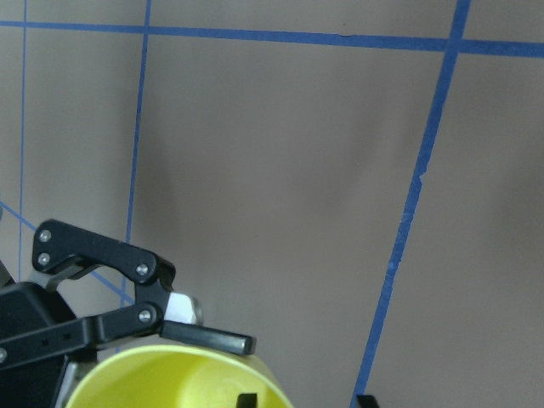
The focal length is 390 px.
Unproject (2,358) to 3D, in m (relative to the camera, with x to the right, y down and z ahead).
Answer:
(-0.118, 0.068, 0.170)

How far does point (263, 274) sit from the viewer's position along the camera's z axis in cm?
44.6

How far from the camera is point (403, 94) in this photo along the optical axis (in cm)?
33.1

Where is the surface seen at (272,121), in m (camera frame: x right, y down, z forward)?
(0.000, -0.086, 0.418)

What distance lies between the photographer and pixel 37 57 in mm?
742

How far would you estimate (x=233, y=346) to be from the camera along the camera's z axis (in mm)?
159

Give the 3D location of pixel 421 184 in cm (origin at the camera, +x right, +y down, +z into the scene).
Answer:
(12.5, -1.6, 32.9)

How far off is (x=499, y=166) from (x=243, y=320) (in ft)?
1.053

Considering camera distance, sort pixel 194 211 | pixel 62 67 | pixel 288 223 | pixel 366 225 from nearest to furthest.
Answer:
pixel 366 225, pixel 288 223, pixel 194 211, pixel 62 67

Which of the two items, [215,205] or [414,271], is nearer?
[414,271]

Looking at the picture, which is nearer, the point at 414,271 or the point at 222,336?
the point at 222,336

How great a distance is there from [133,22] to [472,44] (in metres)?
0.452

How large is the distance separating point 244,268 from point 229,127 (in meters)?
0.167

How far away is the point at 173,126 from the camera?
518 millimetres

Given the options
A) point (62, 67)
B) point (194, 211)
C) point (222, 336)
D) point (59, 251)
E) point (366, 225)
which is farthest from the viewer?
point (62, 67)

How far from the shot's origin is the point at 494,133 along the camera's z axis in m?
0.293

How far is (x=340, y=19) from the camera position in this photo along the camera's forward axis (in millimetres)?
360

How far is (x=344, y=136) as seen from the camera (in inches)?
14.48

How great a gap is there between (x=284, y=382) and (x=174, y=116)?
354 millimetres

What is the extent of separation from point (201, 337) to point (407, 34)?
0.953 ft

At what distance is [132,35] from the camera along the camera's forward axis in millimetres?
554

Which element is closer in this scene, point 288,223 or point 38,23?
point 288,223

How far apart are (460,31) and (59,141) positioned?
0.683m
